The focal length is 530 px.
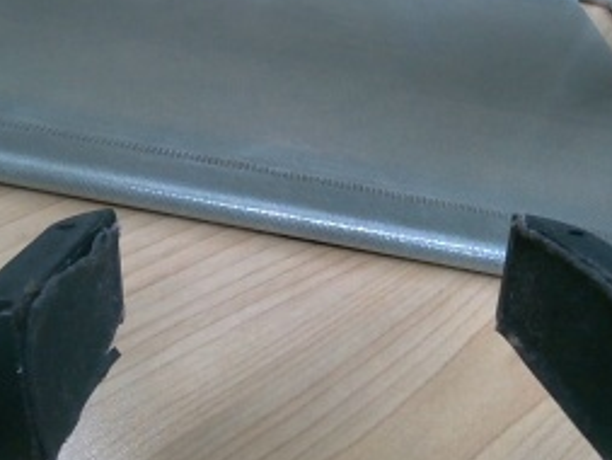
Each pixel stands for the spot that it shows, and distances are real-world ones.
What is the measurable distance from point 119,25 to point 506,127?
0.182m

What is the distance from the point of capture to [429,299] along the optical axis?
6.43 inches

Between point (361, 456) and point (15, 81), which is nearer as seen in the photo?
point (361, 456)

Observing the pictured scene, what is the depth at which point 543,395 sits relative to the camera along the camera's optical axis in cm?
14.8

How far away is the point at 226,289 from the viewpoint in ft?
0.495

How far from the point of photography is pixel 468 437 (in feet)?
0.446

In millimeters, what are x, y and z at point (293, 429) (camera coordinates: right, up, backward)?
(-3, -48, -128)

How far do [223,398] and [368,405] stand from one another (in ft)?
0.121

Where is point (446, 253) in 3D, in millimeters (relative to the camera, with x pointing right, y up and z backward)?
(44, -7, -172)

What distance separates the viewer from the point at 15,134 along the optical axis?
174 mm

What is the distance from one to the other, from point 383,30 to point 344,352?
196 millimetres

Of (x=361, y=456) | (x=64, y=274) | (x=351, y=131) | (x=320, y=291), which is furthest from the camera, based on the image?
(x=351, y=131)

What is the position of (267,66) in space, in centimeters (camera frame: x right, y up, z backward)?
(-1.8, 7.4, -23.4)

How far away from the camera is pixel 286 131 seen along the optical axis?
0.205 m

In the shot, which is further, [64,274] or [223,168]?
[223,168]

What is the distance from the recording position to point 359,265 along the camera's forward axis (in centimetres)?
16.8

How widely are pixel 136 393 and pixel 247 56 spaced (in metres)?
0.164

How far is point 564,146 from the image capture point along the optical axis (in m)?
0.234

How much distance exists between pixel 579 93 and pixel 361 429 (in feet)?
0.721

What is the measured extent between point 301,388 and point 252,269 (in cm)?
3.9

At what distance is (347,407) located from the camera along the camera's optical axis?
134mm

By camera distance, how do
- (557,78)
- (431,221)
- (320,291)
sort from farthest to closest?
(557,78), (431,221), (320,291)

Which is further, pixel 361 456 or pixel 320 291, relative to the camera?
pixel 320 291
